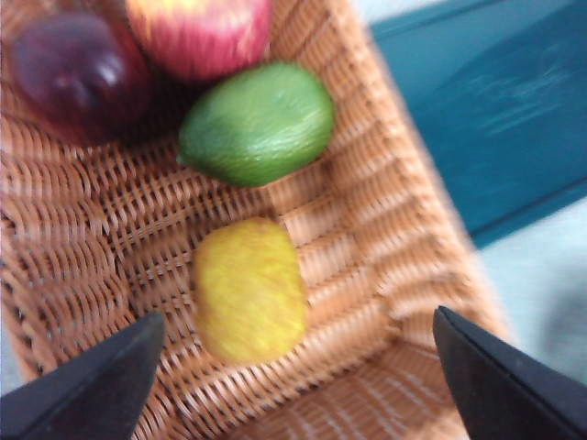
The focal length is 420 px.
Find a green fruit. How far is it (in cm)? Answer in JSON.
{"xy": [258, 124], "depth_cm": 19.8}
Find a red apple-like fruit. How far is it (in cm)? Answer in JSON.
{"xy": [198, 32], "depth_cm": 18.9}
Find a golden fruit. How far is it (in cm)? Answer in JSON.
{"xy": [250, 290], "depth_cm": 18.8}
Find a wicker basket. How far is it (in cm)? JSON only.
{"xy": [368, 230], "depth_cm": 23.7}
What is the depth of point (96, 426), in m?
0.090
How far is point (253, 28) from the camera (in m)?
0.198
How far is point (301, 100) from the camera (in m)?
0.204
